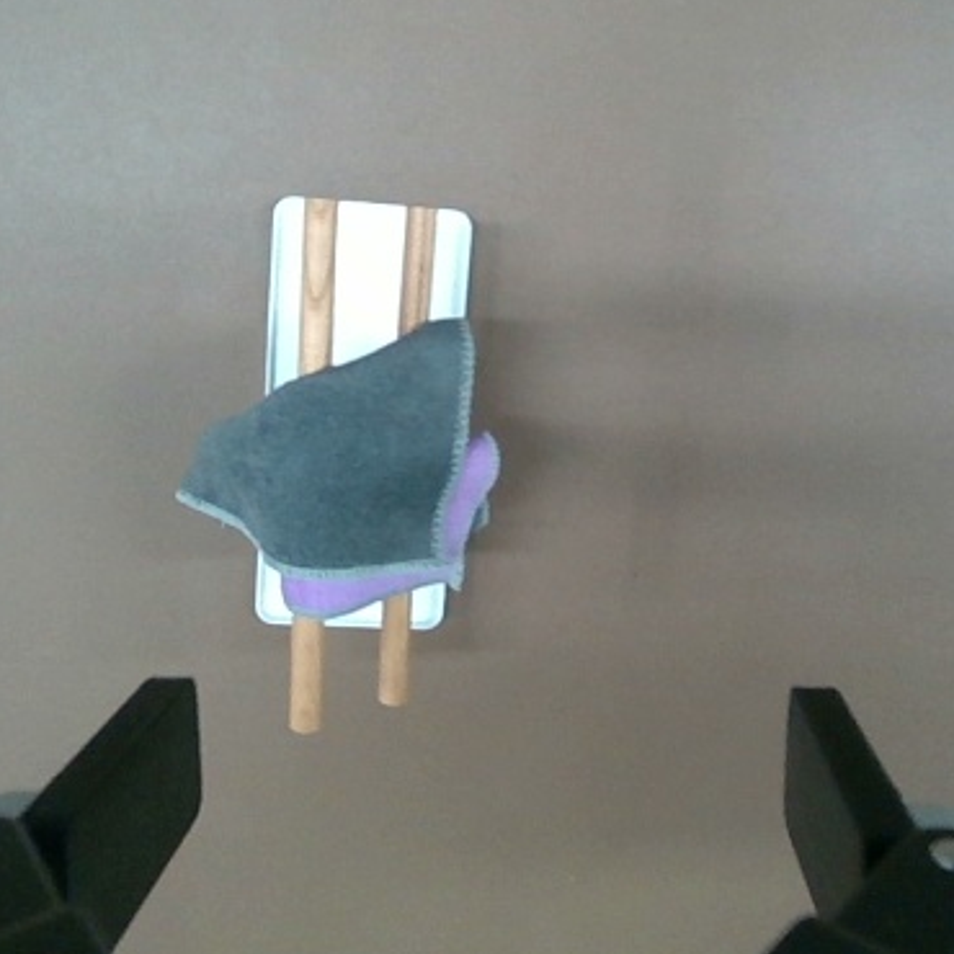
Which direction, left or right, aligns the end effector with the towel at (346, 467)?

left

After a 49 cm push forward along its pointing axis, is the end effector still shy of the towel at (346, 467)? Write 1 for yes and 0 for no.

0

